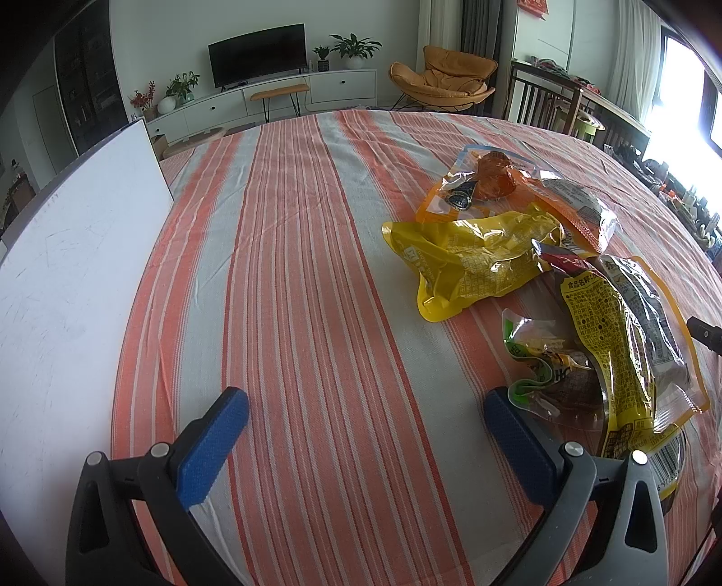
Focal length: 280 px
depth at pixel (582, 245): 15.3 centimeters.
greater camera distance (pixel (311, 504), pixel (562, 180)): Pixel (562, 180).
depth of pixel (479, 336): 12.8 centimeters.
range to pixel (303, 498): 8.7 centimeters.
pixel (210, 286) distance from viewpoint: 14.9 centimeters.
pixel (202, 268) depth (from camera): 15.8 centimeters.
